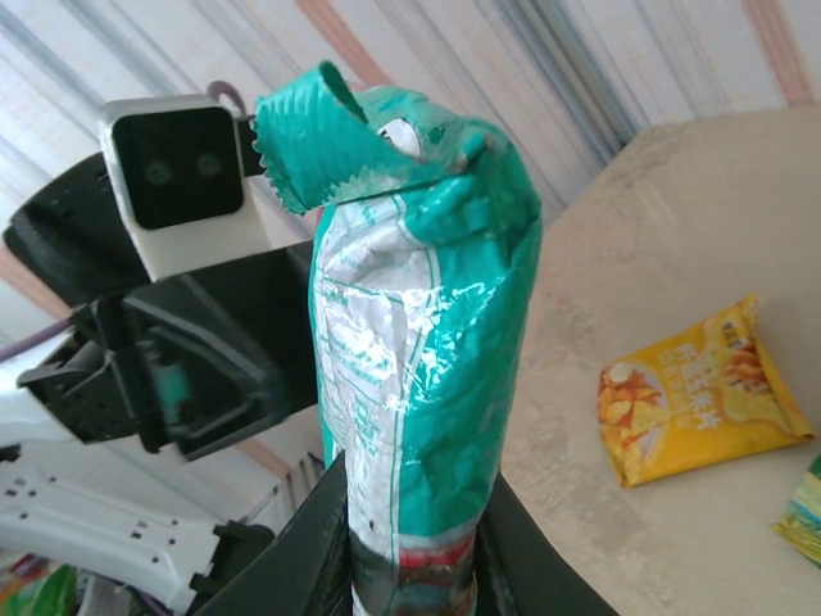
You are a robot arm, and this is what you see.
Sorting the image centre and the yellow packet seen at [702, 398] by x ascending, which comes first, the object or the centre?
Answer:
The centre
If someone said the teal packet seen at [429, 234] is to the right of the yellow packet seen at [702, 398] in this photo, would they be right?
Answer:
No
